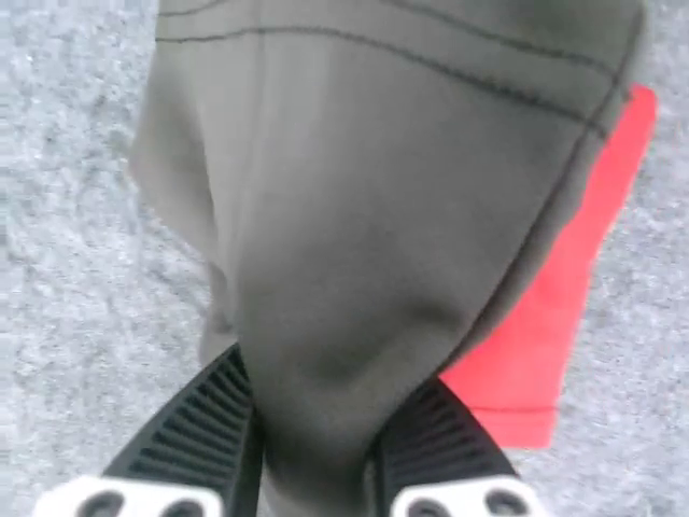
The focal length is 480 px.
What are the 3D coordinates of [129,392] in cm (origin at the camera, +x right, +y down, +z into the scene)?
(-11.1, 6.6, 24.0)

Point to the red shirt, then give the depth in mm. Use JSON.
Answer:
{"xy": [549, 324], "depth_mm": 209}

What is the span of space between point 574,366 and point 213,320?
182mm

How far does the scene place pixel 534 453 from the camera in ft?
0.86

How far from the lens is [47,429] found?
0.797 feet

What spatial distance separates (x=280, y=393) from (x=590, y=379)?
0.20m

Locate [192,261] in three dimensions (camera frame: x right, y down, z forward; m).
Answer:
(-0.075, 0.001, 0.224)

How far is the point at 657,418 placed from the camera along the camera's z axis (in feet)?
0.85

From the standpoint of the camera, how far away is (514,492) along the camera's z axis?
7.6cm

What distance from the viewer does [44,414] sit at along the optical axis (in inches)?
9.48

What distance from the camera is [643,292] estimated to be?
24.0cm

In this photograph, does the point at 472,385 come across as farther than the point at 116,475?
Yes

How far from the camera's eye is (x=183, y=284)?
0.744 ft

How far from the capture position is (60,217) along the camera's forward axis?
21.6cm

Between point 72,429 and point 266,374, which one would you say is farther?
point 72,429

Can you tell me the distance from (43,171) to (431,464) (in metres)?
0.21

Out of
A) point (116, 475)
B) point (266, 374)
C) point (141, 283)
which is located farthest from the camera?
point (141, 283)

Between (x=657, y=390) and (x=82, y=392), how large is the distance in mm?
292
